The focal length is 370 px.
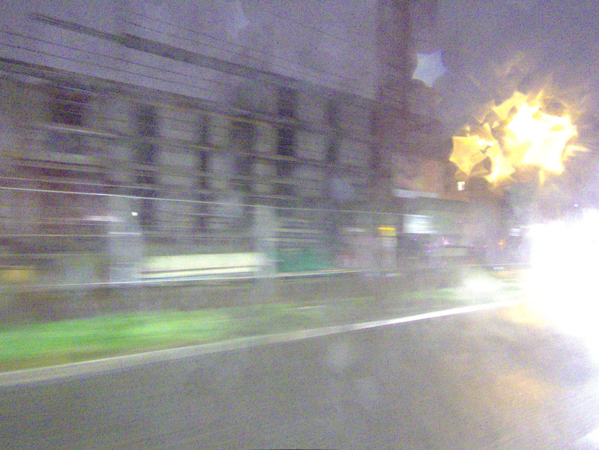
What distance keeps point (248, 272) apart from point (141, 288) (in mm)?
2684

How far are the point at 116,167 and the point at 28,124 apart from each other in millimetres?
3724

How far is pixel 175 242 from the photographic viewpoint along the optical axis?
1769 centimetres

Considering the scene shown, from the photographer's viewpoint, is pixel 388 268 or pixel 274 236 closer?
pixel 388 268

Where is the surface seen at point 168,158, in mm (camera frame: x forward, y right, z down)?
(17468, -6238, -3033)

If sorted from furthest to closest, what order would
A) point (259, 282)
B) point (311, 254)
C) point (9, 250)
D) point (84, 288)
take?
1. point (9, 250)
2. point (311, 254)
3. point (259, 282)
4. point (84, 288)

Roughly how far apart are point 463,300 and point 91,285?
7.96 metres

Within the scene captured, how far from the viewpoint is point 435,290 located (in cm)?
897

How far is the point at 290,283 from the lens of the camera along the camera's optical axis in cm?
935

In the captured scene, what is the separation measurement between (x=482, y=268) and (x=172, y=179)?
46.3 feet

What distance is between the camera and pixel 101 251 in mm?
15985

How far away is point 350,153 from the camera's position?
23500 millimetres

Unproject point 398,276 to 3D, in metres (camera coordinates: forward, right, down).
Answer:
(11.48, 3.08, 1.55)

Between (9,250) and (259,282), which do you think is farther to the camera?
(9,250)

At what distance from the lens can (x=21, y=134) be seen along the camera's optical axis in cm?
1528

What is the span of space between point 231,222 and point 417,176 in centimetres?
991

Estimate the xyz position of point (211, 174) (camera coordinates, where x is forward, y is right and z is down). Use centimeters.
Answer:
(1863, -446, -244)

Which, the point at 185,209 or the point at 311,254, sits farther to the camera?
the point at 185,209

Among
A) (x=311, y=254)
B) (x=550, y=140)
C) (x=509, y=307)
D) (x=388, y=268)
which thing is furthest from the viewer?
(x=550, y=140)

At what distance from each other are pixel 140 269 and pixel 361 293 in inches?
217

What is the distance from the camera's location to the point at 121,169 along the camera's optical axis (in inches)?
637

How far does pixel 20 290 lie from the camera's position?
270 inches

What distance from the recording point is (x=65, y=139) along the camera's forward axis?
65.9 feet
